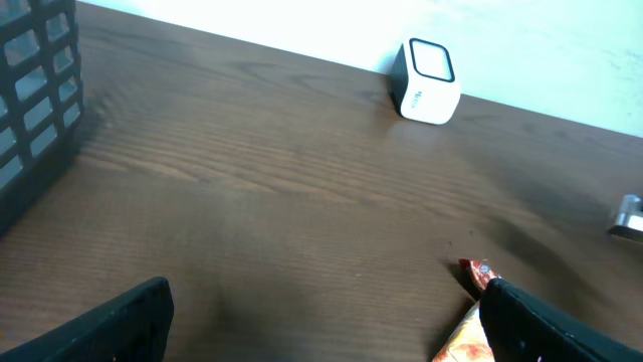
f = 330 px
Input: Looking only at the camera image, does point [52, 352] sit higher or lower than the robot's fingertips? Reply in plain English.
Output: Point [52, 352] is lower in the camera image.
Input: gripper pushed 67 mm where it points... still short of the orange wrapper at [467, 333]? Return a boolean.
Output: true
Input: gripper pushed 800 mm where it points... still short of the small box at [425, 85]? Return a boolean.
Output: false
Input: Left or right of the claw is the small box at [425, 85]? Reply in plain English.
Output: With respect to the fingers, the small box at [425, 85] is located on the right.
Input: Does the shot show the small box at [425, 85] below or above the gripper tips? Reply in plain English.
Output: In the shot, the small box at [425, 85] is above the gripper tips.
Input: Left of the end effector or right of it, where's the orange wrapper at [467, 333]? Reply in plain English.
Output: To line up with the orange wrapper at [467, 333], the gripper must shift right.
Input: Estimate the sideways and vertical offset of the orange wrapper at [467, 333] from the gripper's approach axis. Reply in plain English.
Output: In the gripper's frame, pointing the fingers straight at the orange wrapper at [467, 333] calls for a shift of 107 mm to the right and 134 mm down.
